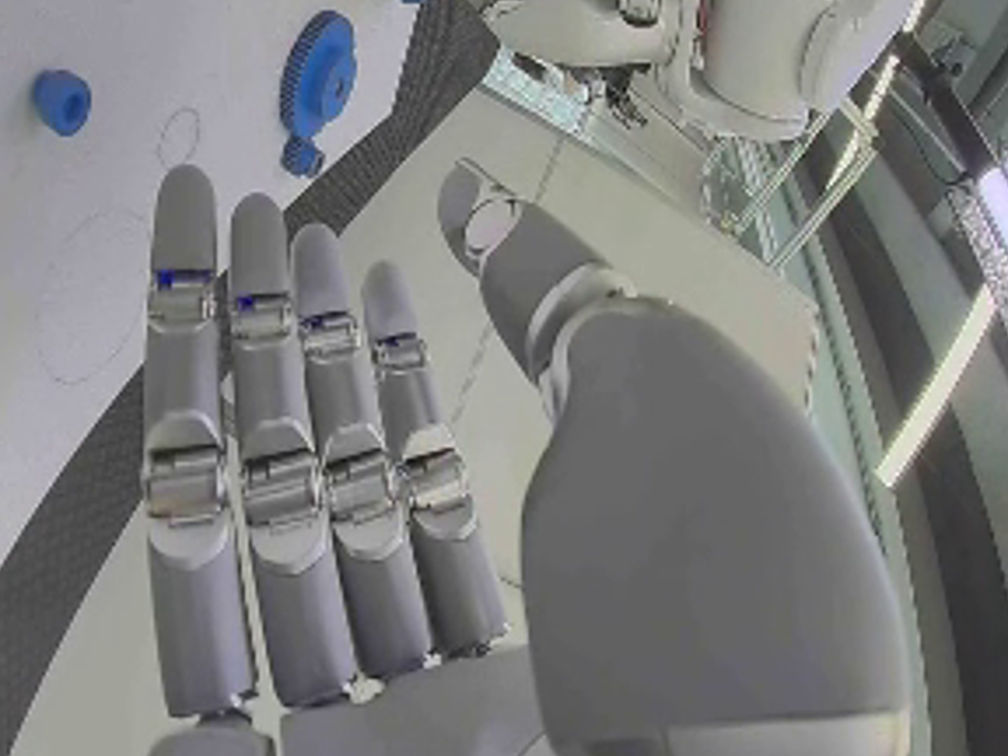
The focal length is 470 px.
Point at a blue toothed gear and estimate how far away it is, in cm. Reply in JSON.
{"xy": [320, 75], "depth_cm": 23.5}
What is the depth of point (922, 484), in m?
1.89
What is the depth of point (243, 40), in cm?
17.5
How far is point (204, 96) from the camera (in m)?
0.17
